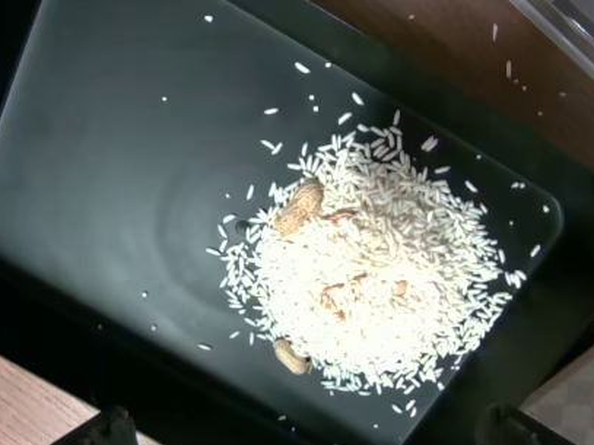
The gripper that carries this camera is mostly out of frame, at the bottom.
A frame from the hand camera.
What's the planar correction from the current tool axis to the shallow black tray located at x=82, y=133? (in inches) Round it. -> Left by 4 inches, then up by 1 inch
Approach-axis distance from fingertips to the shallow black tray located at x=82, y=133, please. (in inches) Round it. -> 6 inches
